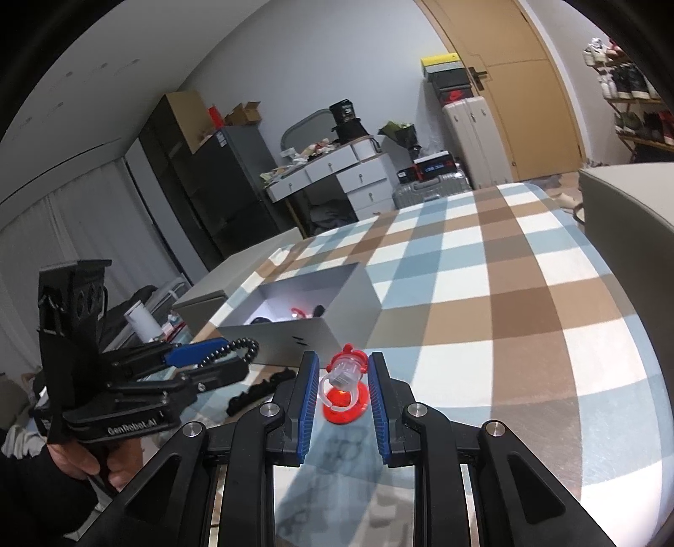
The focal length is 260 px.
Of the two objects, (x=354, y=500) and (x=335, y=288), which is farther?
(x=335, y=288)

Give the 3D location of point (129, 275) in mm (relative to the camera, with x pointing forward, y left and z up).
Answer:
(2506, 2787, 215)

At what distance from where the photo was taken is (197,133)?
195.8 centimetres

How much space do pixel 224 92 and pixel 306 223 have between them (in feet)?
5.806

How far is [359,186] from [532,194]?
148.1cm

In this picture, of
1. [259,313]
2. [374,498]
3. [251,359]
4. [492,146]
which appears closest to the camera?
[374,498]

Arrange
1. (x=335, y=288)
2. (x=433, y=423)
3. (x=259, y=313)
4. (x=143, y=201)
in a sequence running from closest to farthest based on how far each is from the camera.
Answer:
1. (x=433, y=423)
2. (x=335, y=288)
3. (x=259, y=313)
4. (x=143, y=201)

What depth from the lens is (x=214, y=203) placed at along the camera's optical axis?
2.170 m

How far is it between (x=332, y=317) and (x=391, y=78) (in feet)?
7.160

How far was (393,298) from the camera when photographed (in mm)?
305

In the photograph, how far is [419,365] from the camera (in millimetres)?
203

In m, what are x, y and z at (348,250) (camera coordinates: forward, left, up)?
(0.531, -0.009, 0.085)

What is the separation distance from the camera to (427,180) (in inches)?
53.03

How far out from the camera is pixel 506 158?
1.230 m

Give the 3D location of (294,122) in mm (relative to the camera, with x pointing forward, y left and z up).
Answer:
(1960, 449, 1539)

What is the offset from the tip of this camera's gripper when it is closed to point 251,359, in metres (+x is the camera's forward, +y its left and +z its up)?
(0.052, 0.071, -0.013)

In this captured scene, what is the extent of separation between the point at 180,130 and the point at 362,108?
177.6cm

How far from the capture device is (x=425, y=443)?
6.2 centimetres

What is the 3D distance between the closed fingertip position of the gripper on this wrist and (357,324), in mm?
122

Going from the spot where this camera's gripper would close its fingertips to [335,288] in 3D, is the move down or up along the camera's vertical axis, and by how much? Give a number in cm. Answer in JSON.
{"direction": "up", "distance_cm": 4.1}

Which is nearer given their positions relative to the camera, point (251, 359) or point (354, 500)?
point (354, 500)

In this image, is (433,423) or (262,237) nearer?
(433,423)

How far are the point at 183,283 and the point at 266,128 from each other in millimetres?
1623

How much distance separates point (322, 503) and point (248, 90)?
288.1cm

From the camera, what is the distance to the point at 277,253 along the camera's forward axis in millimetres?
715

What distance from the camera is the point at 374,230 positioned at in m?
0.574

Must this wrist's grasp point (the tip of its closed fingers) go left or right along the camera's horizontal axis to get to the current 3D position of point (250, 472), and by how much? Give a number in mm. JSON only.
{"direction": "left", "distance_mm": 25}
